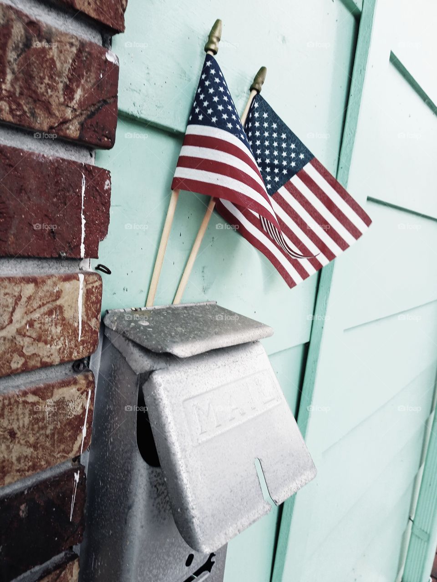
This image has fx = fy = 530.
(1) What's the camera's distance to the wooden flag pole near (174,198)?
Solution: ~417 millimeters
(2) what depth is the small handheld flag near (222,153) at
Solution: ~414 millimeters
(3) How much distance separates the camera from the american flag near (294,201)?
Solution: ~527 millimeters
